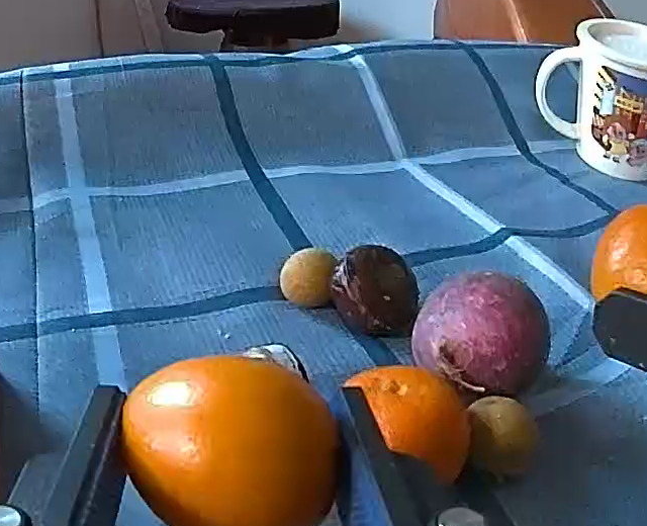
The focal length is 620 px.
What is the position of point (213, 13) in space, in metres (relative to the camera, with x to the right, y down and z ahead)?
(-0.351, -0.841, 1.958)

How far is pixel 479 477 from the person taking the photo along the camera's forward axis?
0.651 ft

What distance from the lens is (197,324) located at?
26.1 cm

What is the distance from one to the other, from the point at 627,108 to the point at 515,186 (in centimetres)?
10.5

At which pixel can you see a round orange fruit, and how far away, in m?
(233, 452), 0.092 m

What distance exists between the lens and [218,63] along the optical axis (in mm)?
410

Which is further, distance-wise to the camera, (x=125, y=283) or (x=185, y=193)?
(x=185, y=193)

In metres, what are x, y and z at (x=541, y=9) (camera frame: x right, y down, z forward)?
(0.508, -0.555, 1.260)

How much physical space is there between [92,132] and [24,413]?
0.209 metres

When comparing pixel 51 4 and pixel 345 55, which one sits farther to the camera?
pixel 51 4

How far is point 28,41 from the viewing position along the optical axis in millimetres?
1797

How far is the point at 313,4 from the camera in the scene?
2.002 m

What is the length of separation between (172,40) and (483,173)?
2.379 meters

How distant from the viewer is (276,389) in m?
0.102

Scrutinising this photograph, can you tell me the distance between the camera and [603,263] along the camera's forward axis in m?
0.161

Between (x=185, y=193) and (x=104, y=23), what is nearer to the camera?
(x=185, y=193)

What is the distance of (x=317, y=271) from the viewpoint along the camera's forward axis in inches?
10.65

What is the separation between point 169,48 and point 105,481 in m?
2.661
